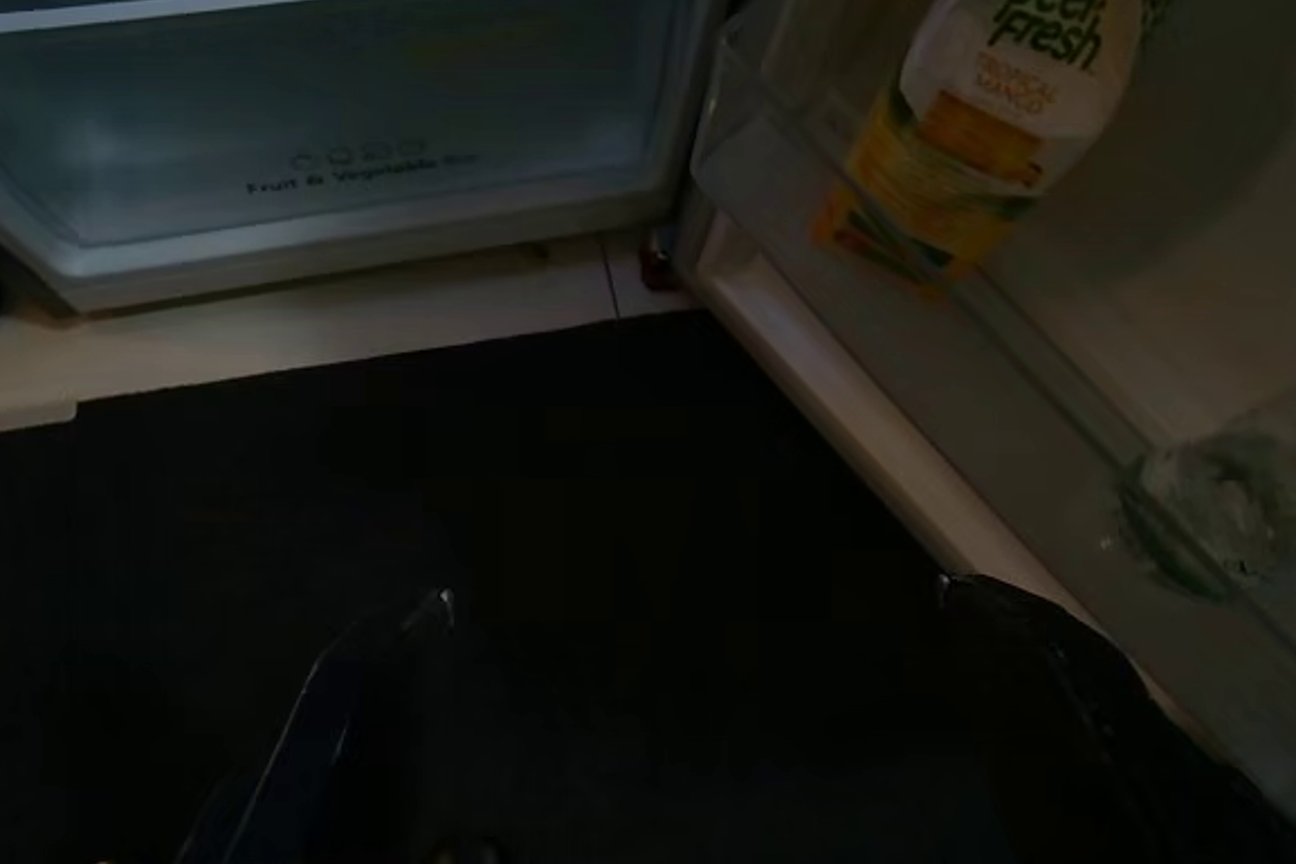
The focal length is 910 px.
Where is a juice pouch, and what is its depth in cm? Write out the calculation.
Location: (1011, 77)
Edges: (926, 20), (1105, 123)
Apparent size = sqrt((1105 - 926)^2 + (123 - 20)^2) = 207 px
True size: about 6.3 cm
Depth = focal length * true size / apparent size = 910 * 6.3 / 207 = 27.7 cm
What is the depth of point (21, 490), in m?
0.667
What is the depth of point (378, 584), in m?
0.674
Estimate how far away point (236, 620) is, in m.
0.657
